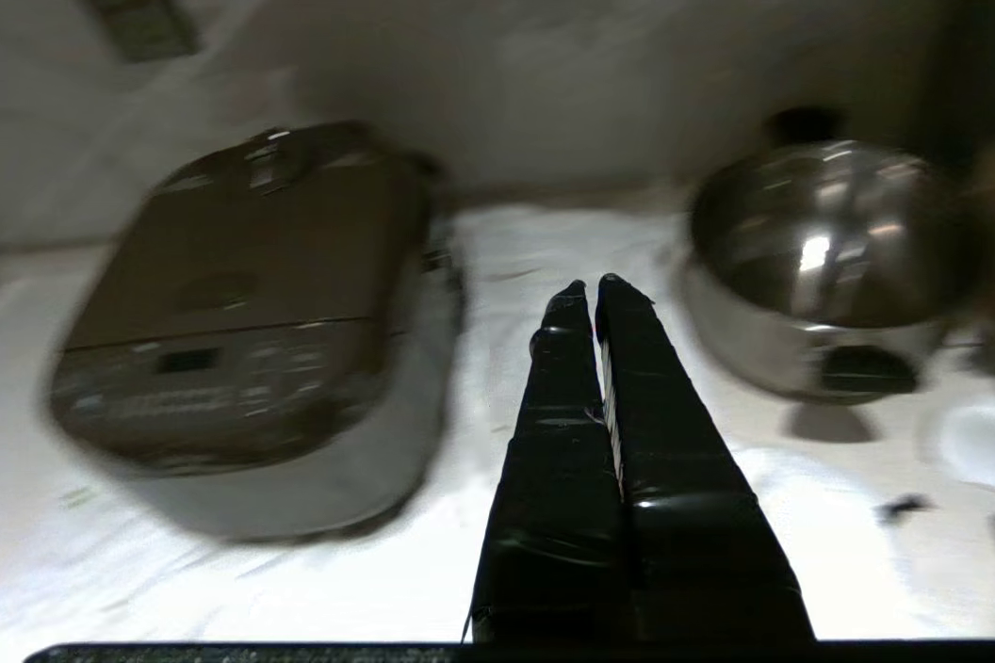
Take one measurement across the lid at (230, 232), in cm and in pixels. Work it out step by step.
Real size ≈ 24.4 cm
Edge pixels: (121, 244), (426, 213)
Size in pixels = √((426 - 121)² + (244 - 213)²) = 307 px
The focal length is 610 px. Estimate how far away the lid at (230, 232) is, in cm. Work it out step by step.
Distance from the camera = focal length × real size / size in pixels = 610 × 24.4 / 307 = 48.5 cm
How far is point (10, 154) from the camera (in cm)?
76.2
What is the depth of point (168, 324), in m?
0.422
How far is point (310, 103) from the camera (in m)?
0.691
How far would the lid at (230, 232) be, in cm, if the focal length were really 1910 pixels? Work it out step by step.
Distance from the camera = focal length × real size / size in pixels = 1910 × 24.4 / 307 = 151.8 cm
